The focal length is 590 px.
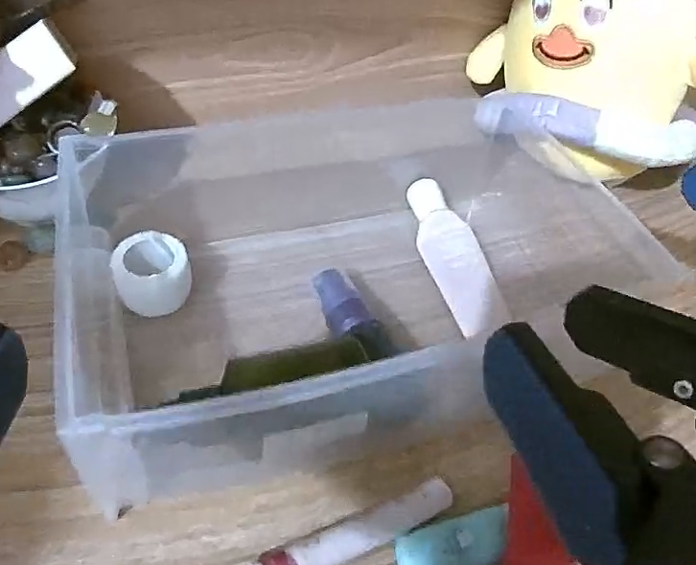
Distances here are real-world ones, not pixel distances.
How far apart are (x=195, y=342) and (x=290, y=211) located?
9.7 centimetres

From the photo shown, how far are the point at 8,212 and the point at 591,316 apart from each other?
284 mm

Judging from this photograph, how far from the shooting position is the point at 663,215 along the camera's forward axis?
1.294 ft

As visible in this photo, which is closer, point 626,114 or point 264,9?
point 626,114

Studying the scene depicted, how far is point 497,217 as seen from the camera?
0.369 m

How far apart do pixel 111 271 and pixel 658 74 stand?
0.343 meters

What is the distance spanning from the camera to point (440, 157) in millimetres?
349

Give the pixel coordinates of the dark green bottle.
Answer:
[305, 369]

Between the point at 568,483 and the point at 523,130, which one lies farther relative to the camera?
the point at 523,130

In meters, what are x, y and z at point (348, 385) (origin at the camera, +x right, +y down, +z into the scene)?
(0.001, 0.033, 0.187)

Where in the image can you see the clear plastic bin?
(257, 410)

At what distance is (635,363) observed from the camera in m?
0.126

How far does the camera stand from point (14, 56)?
24.7cm

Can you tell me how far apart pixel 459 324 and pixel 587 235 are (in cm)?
8.3

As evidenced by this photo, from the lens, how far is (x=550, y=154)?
308 mm

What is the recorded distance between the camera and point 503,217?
365mm

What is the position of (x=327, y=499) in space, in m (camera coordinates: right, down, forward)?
(-0.006, 0.090, 0.233)

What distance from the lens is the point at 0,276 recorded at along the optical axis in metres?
0.286

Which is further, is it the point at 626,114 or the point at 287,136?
the point at 626,114
